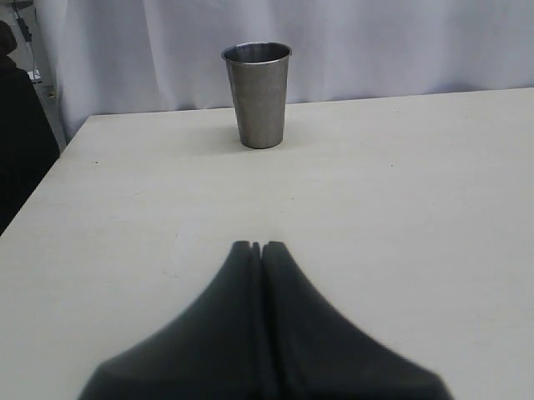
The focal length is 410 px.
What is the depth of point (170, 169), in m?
0.530
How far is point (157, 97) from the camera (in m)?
0.675
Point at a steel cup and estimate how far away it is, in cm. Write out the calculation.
Location: (257, 93)
Edge pixels: (256, 42), (256, 148)
Size in pixels = 148 - 42 = 106 px
True size ≈ 14.5 cm
Depth = focal length * true size / size in pixels = 410 * 14.5 / 106 = 56.1 cm
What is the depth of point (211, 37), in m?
0.628
